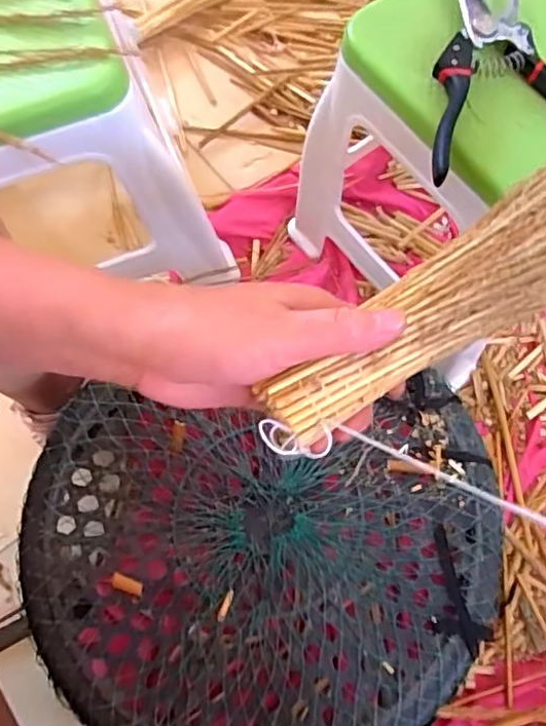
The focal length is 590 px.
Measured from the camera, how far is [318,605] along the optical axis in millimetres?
446

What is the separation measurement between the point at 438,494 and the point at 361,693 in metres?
0.161

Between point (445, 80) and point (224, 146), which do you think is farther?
point (224, 146)

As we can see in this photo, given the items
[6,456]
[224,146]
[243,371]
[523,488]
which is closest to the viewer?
[243,371]

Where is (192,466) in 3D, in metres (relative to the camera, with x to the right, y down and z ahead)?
(-0.064, 0.086, 0.490)

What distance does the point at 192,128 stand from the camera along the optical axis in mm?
871

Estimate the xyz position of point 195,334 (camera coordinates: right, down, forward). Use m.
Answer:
(-0.032, -0.012, 0.254)

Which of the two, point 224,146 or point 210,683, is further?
point 224,146

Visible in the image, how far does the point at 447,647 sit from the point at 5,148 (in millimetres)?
525

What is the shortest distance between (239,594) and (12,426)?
0.434 metres

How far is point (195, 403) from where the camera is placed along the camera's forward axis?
0.959 ft

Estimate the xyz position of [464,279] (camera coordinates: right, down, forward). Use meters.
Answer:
(0.091, -0.039, 0.275)

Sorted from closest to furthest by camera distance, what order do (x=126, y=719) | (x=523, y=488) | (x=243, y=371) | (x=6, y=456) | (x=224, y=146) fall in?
(x=243, y=371) < (x=126, y=719) < (x=523, y=488) < (x=6, y=456) < (x=224, y=146)

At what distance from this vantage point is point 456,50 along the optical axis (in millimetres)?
457

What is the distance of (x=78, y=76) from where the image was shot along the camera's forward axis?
19.72 inches

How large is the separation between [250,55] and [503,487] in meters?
0.714

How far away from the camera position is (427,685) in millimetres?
418

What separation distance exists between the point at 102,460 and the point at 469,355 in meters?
0.445

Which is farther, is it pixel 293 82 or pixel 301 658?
pixel 293 82

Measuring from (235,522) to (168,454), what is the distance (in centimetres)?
8.0

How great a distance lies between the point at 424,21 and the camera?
0.469m

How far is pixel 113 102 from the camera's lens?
1.646 feet

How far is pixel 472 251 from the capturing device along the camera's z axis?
28.0cm
